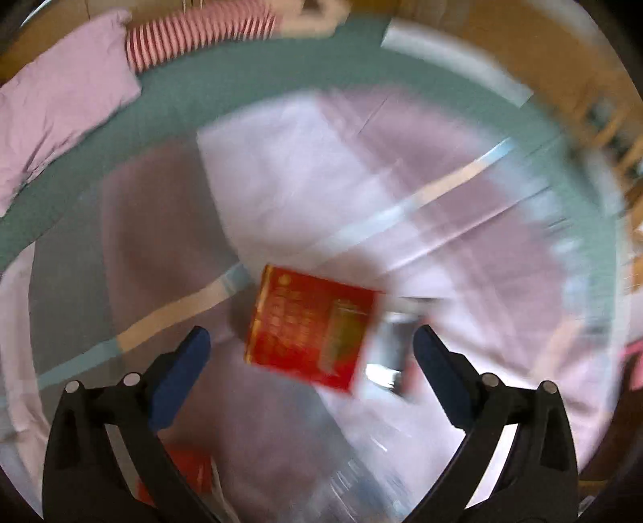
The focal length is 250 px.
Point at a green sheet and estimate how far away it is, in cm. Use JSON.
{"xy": [281, 72], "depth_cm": 31.9}
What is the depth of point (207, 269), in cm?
16.5
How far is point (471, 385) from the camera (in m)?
0.062
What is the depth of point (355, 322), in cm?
11.8
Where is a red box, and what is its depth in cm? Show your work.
Pixel: (311, 328)
Edge pixels: (252, 315), (364, 343)
Size in pixels = √((364 - 252)² + (343 - 315)²) = 115 px
Physical size ≈ 5.9 cm
Distance from the camera = focal length × physical size / size in pixels = 250 × 5.9 / 115 = 12.8 cm
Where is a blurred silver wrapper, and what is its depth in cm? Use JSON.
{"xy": [392, 345], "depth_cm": 14.6}
